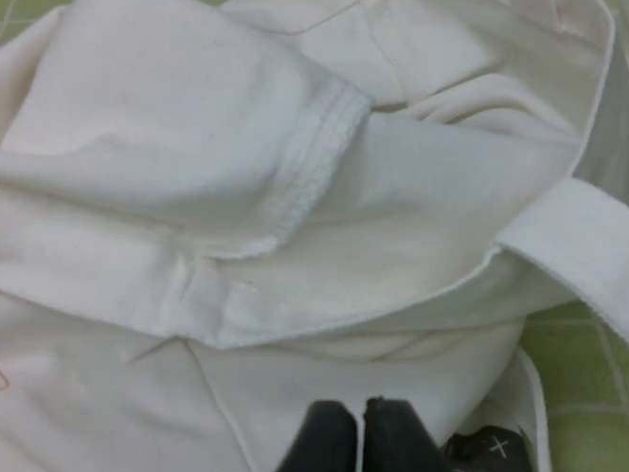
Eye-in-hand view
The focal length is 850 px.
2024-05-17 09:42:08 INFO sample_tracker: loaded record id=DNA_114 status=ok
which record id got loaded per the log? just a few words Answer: DNA_114
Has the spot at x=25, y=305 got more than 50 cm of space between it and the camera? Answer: no
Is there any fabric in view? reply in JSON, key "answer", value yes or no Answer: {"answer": "yes"}
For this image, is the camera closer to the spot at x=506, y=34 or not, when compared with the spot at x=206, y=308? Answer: no
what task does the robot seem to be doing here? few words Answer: Apparently handling or picking up cloth
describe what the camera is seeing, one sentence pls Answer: A crumpled off-white cloth item with a strap-like band lies on a green surface with pale grid lines, with dark gripper tips at the bottom edge.
